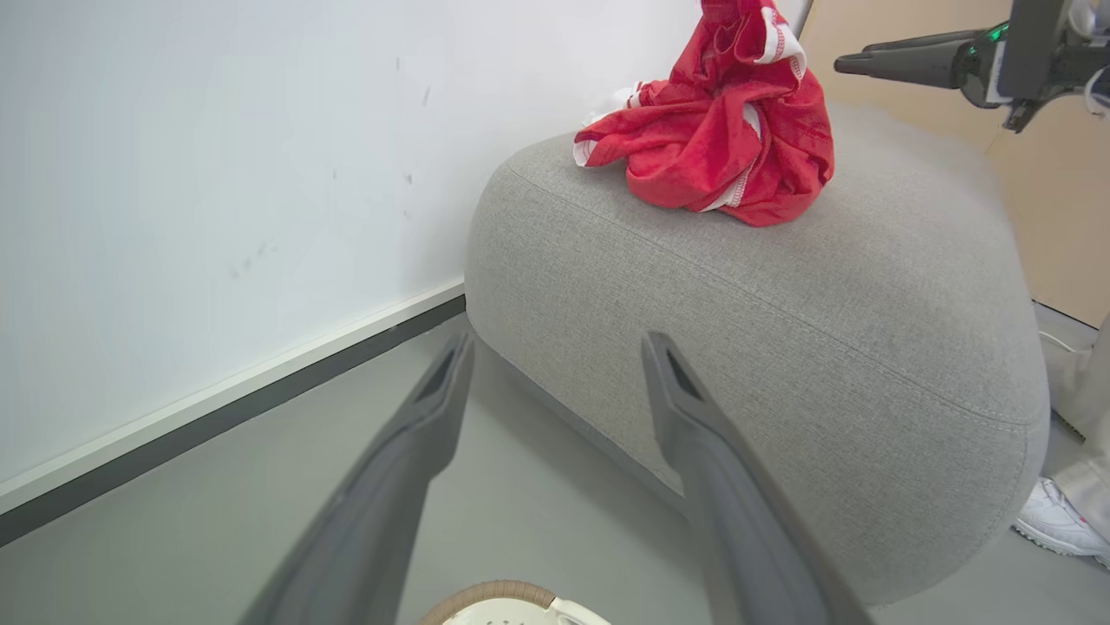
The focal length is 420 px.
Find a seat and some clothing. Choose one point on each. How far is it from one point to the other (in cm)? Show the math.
Seat: at (780, 347), depth: about 31.5 cm
Clothing: at (720, 139), depth: about 32.6 cm
Offset across the image: about 16.7 cm
Depth offset = 32.6 - 31.5 = 1.1 cm
Straight-line distance = sqrt(offset across the image^2 + depth offset^2) = sqrt(16.7^2 + 1.1^2) = 16.7 cm
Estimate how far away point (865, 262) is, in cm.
33.5
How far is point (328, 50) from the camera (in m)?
0.385
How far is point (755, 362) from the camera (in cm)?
32.3
